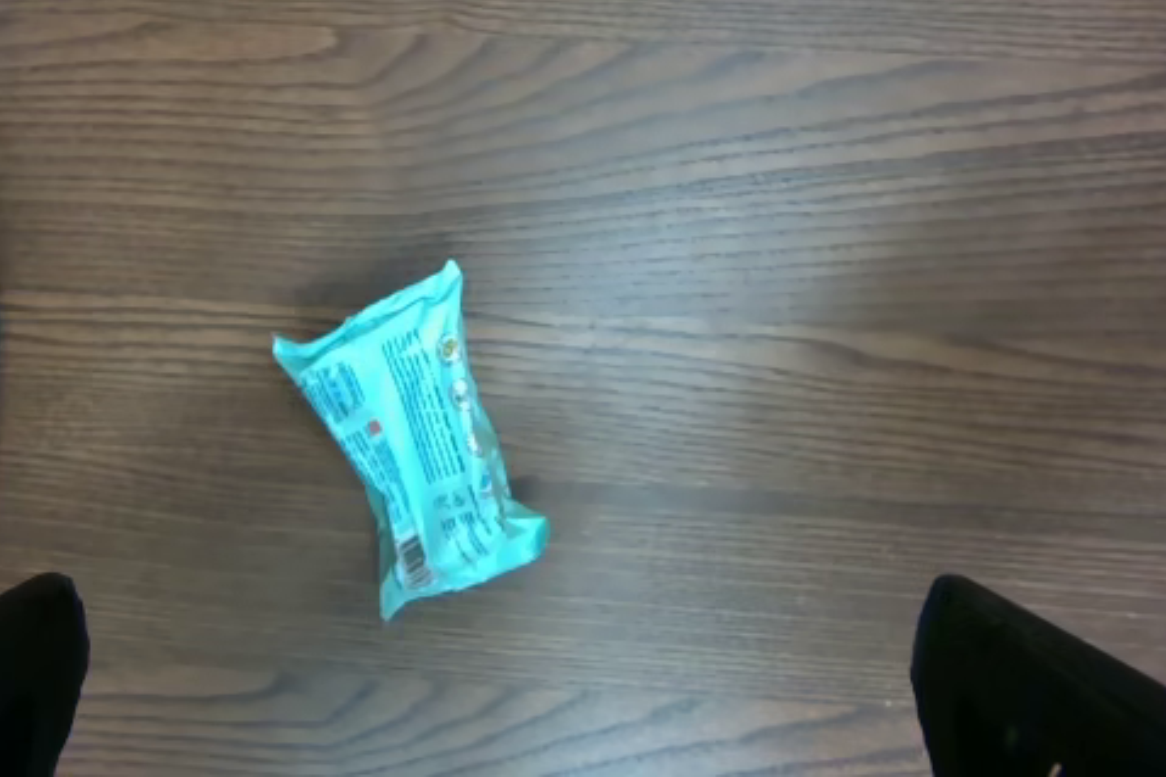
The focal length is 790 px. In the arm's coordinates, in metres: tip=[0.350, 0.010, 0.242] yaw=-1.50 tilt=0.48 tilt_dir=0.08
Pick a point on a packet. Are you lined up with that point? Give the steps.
Packet: at (412, 437)
Where the gripper would land: (487, 437)
Gap right in the image ≈ -0.029 m
Gap up in the image ≈ 0.000 m
Image right, in the arm's axes = (cos(yaw), sin(yaw)) = (cos(-1.50), sin(-1.50)) = (0.071, -0.997)
Image up, in the arm's axes = (-sin(yaw), cos(yaw)) = (0.997, 0.071)
Move = gap right × image right + gap up × image up = -0.029 × (0.071, -0.997) + 0.000 × (0.997, 0.071) = (-0.002, 0.029) m
Goal = tip + move = (0.350, 0.010) + (-0.002, 0.029) = (0.348, 0.039) m
Length of the move = √((-0.002)² + 0.029²) = 0.029 m
Lined up (within 0.02 m)? 0.029 ≥ 0.02, so no
